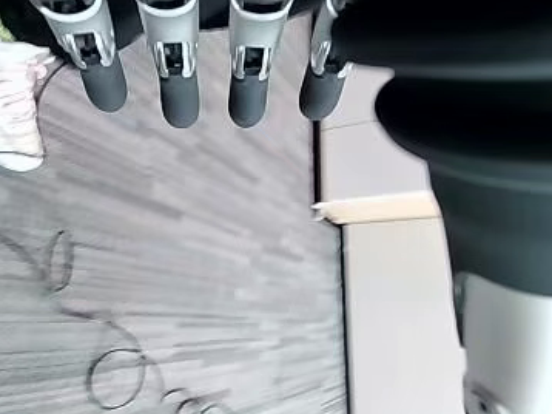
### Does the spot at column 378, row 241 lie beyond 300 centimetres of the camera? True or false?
False.

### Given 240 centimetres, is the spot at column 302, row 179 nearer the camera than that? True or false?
True.

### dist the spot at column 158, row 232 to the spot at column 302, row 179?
Approximately 74.7 centimetres.

